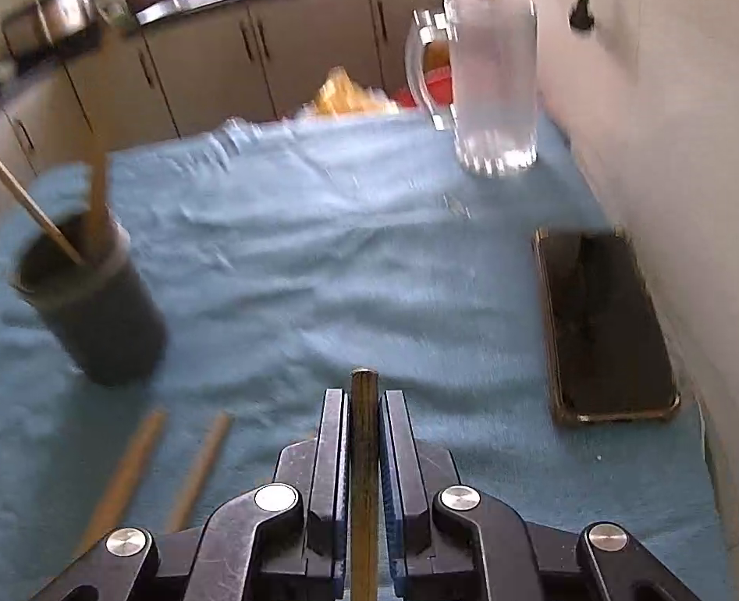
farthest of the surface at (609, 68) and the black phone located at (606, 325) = the surface at (609, 68)
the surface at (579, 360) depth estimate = 27 cm
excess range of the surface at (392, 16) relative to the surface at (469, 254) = 88 cm
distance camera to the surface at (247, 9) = 121 cm
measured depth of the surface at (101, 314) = 26 cm
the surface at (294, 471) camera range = 9 cm
